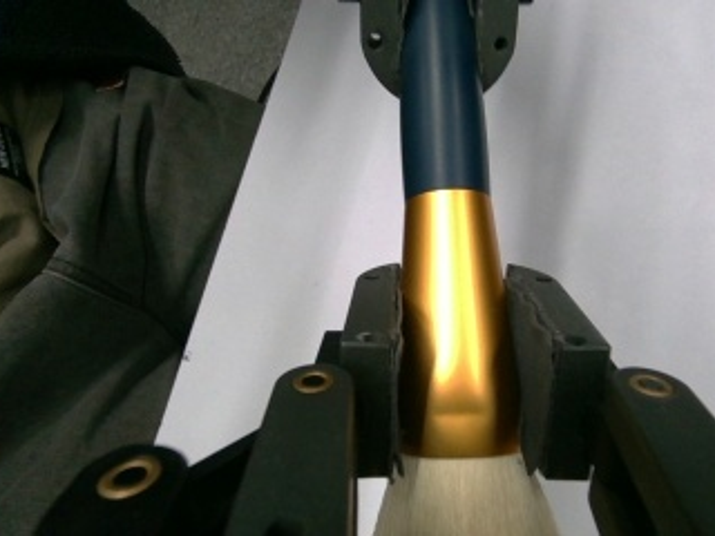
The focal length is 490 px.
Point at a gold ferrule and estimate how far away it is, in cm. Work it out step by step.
Position in the image: (459, 374)
Endpoints: (459, 190), (459, 456)
Apparent span = 456 - 190 = 266 px
True span ≈ 5.3 cm
Depth = focal length · true span / apparent span = 490 · 5.3 / 266 = 9.8 cm
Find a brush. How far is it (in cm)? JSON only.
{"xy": [465, 492], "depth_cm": 8.0}
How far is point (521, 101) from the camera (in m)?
0.228
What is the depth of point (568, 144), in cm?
22.1
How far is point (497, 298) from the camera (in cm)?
9.9
